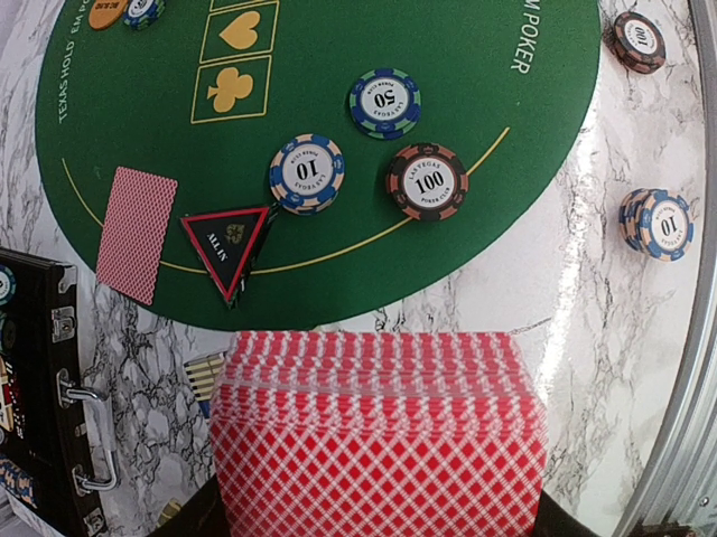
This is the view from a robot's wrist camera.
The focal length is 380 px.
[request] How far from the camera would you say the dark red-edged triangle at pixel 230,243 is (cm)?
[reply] 21.1 cm.
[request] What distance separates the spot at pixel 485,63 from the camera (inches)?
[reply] 7.5 in.
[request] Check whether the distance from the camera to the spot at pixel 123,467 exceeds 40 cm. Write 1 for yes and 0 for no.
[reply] 0
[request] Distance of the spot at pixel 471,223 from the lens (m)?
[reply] 0.201 m.
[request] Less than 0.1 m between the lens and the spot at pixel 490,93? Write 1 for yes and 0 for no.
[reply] 0
